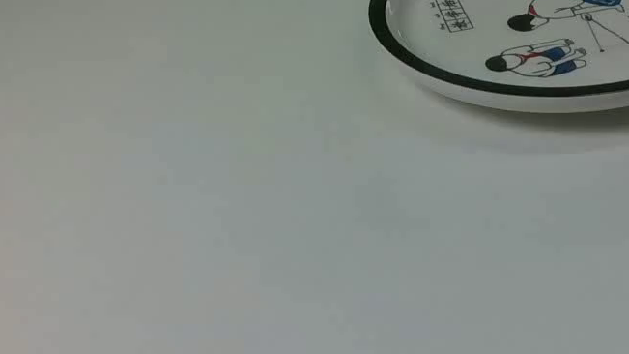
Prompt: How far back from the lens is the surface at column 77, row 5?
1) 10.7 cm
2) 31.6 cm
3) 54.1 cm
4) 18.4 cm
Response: 3) 54.1 cm

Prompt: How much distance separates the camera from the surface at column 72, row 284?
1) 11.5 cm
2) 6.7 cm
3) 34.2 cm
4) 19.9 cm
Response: 3) 34.2 cm

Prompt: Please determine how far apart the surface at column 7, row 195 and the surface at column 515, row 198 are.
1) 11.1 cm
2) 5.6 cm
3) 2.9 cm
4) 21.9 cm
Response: 4) 21.9 cm

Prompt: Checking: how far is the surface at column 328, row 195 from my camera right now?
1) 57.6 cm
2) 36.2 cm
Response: 2) 36.2 cm

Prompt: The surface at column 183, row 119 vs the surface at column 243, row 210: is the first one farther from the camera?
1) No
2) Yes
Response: 2) Yes

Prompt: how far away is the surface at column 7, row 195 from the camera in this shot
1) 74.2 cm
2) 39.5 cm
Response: 2) 39.5 cm

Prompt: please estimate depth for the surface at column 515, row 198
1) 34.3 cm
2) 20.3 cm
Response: 1) 34.3 cm

